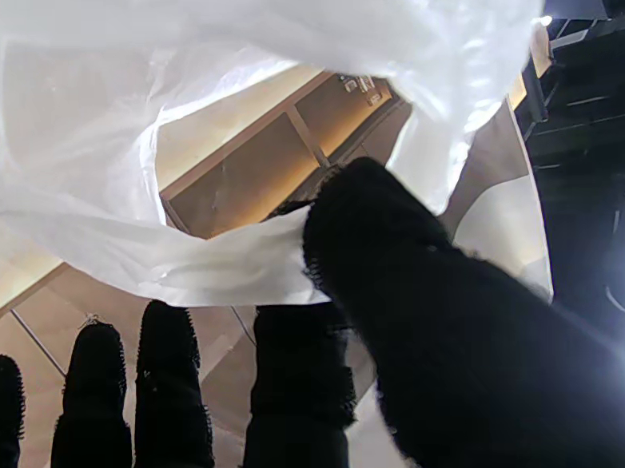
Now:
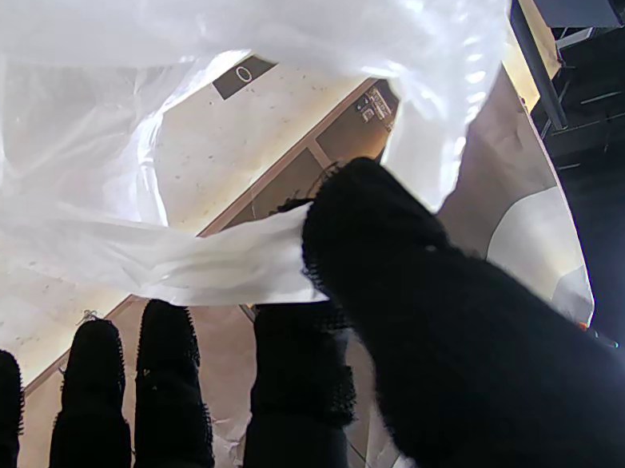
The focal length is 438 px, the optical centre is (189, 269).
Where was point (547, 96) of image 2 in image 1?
[533, 93]
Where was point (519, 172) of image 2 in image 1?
[494, 159]
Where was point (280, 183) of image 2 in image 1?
[255, 147]
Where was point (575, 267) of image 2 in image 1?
[538, 258]
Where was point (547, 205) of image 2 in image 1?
[518, 194]
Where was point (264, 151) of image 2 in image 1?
[242, 112]
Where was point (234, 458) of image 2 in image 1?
hidden
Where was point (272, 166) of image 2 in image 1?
[249, 128]
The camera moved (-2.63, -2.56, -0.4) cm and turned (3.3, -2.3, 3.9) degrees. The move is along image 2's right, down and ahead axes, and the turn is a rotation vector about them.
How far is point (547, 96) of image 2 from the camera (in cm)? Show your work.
Same point in image 1: (533, 93)
Lens distortion: small
Corrected for the turn = (533, 93) rotated by (-3.3, 2.3, -3.9) degrees = (542, 93)
Shift in x = 542 - 547 = -5 px, too small to triangulate
Depth ~ 146.2 cm
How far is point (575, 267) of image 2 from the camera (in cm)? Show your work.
Same point in image 1: (538, 258)
Lens distortion: small
Corrected for the turn = (538, 258) rotated by (-3.3, 2.3, -3.9) degrees = (566, 258)
Shift in x = 566 - 575 = -9 px, too small to triangulate
Depth ~ 119.6 cm
